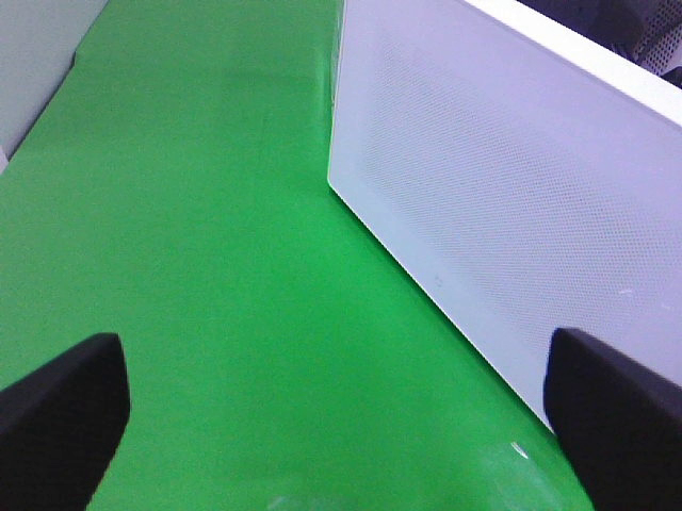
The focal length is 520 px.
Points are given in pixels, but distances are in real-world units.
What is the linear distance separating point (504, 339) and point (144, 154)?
0.42 m

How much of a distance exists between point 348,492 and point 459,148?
24.3cm

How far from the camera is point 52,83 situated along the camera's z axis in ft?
2.14

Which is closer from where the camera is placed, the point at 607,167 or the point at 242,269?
the point at 607,167

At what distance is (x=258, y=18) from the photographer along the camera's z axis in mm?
814

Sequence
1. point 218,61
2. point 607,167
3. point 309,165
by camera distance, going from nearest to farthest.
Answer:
point 607,167, point 309,165, point 218,61

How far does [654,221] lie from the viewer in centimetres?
26.0

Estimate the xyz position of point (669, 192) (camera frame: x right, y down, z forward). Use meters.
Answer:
(0.154, -0.019, 0.248)

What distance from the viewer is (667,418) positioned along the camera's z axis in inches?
3.22

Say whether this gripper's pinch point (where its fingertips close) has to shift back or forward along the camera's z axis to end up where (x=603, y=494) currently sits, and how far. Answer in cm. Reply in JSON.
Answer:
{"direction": "back", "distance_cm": 2.0}

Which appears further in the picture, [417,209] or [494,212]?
[417,209]

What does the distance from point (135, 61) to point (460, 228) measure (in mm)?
532

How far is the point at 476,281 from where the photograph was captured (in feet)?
1.30

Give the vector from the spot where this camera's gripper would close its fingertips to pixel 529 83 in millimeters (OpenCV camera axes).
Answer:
(105, -114, 172)

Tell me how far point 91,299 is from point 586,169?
388 millimetres

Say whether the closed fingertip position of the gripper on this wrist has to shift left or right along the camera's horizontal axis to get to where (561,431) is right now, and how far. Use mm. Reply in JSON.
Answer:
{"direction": "right", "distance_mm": 49}

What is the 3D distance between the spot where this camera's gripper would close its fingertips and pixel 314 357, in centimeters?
31.0

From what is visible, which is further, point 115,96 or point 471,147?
point 115,96

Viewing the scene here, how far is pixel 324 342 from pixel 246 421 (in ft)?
0.29

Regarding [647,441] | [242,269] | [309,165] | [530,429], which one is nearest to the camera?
[647,441]

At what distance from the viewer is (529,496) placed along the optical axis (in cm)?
36.2

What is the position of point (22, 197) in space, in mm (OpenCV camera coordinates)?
(-310, -34, 521)

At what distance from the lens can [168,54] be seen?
2.373 feet

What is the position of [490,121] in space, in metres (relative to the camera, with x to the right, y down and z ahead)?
(0.094, -0.068, 0.326)

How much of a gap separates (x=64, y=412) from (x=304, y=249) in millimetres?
406

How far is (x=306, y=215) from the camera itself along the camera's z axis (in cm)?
53.1

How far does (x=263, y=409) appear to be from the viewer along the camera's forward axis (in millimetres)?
391
